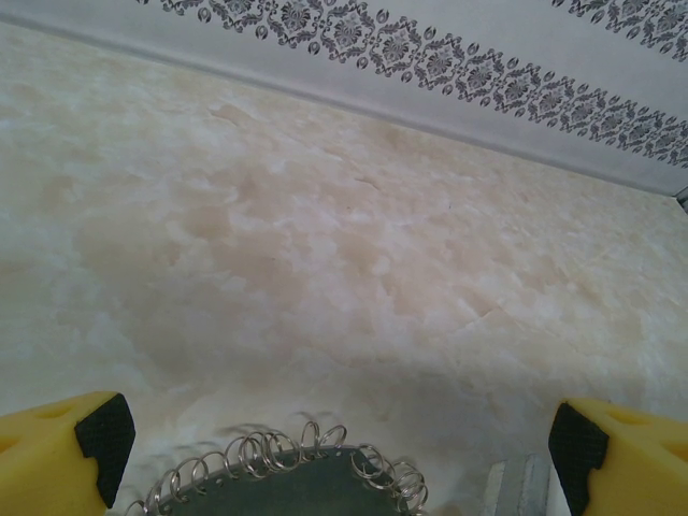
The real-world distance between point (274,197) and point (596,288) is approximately 0.38 m.
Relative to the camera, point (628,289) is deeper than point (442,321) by 0.13 m.
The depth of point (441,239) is 0.43 m.
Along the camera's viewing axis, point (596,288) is 0.48 m out.
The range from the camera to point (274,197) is 0.38 m.
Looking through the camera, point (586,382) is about 0.39 m away.
